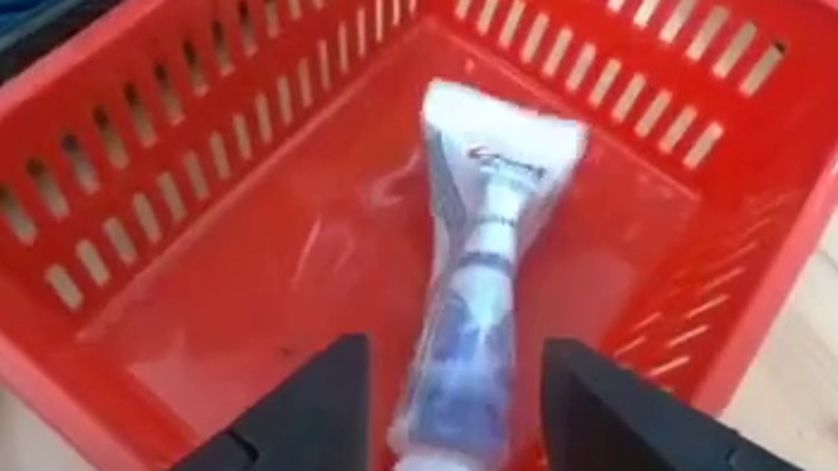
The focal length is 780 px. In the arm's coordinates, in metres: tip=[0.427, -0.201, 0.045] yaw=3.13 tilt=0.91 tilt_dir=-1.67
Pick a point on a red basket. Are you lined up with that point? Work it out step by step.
Red basket: at (236, 58)
Going straight down, the gripper lands at: (447, 414)
Gap right in the picture ≈ -0.042 m
Gap up in the picture ≈ 0.069 m
Picture right, in the arm's axes = (cos(yaw), sin(yaw)) = (cos(3.13), sin(3.13)) = (-1.000, 0.012)
Picture up, in the arm's axes = (-sin(yaw), cos(yaw)) = (-0.012, -1.000)
Move = gap right × picture right + gap up × picture up = -0.042 × (-1.000, 0.012) + 0.069 × (-0.012, -1.000) = (0.041, -0.070) m
Target = tip + move = (0.427, -0.201) + (0.041, -0.070) = (0.468, -0.271) m
Distance to move = √(0.041² + (-0.070)²) = 0.081 m
Lined up (within 0.02 m)? 0.081 ≥ 0.02, so no
